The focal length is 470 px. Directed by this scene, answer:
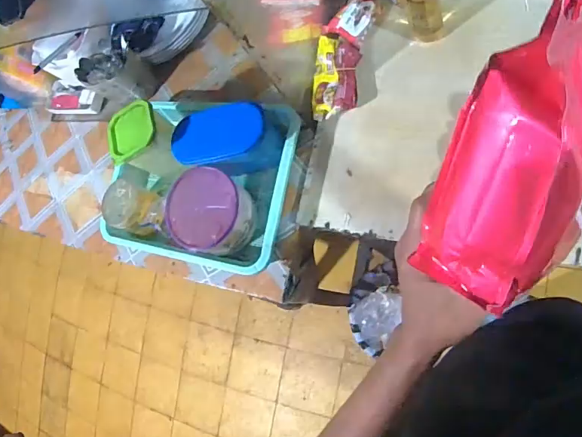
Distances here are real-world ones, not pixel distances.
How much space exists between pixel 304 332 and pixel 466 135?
1.355 meters

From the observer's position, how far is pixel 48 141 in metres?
1.115

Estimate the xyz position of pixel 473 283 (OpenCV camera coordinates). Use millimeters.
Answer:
(106, 40, 258)

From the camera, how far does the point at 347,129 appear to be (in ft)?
2.628

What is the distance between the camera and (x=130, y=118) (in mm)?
774

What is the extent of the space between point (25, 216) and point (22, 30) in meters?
0.489

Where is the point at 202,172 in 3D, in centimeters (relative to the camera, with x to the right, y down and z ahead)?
(-14.8, -7.5, 76.6)

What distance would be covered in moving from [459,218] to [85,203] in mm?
974

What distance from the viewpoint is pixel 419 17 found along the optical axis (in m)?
0.685

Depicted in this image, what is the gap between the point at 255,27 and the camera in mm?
855

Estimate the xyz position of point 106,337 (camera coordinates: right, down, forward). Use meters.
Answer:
(-0.794, 0.506, 1.834)

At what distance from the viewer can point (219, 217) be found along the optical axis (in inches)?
29.99

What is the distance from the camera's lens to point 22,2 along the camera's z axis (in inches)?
27.49

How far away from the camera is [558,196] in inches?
7.85

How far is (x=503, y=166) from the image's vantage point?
0.214m
